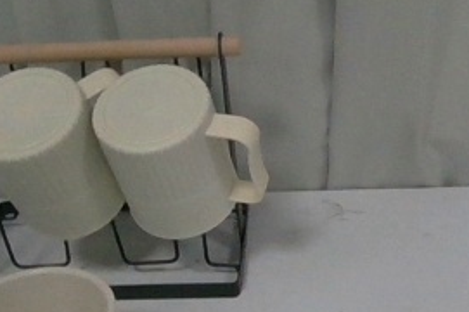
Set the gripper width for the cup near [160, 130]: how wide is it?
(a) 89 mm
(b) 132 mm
a
